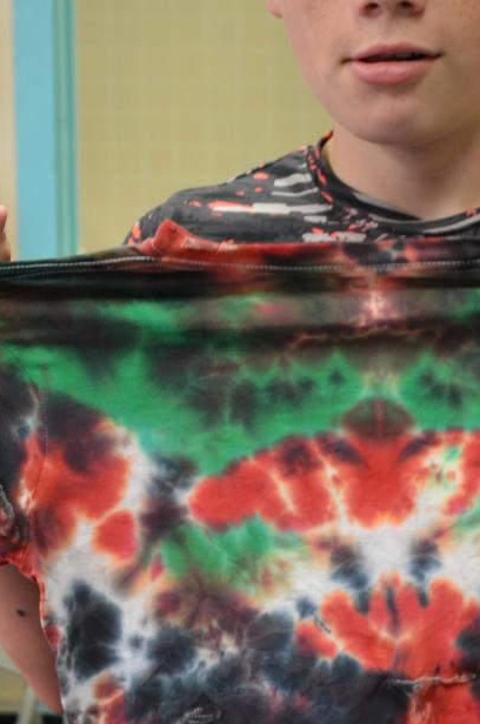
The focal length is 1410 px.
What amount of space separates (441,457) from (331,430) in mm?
74

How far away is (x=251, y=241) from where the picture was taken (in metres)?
1.00

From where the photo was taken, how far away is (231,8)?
12.8 feet

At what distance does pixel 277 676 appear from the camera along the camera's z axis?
0.90 meters

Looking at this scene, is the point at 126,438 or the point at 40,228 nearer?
the point at 126,438

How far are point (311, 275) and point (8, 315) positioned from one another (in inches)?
7.8

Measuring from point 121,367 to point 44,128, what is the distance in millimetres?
2732

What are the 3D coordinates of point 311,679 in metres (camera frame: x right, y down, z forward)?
(0.05, 0.20, 0.89)

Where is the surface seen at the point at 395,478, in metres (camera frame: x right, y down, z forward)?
(0.10, 0.08, 0.90)

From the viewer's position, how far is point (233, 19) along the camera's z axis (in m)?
3.90

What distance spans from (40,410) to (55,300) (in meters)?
0.07

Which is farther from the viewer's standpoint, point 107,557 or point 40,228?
point 40,228

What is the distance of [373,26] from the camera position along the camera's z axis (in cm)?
90

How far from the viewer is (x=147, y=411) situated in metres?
0.93

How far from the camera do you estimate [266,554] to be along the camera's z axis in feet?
2.99

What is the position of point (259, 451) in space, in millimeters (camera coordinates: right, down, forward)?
(13, 59, 917)

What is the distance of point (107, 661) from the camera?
3.02 ft

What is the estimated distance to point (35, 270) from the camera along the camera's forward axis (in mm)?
924

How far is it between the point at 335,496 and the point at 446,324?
0.13 metres

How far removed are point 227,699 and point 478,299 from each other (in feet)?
1.00
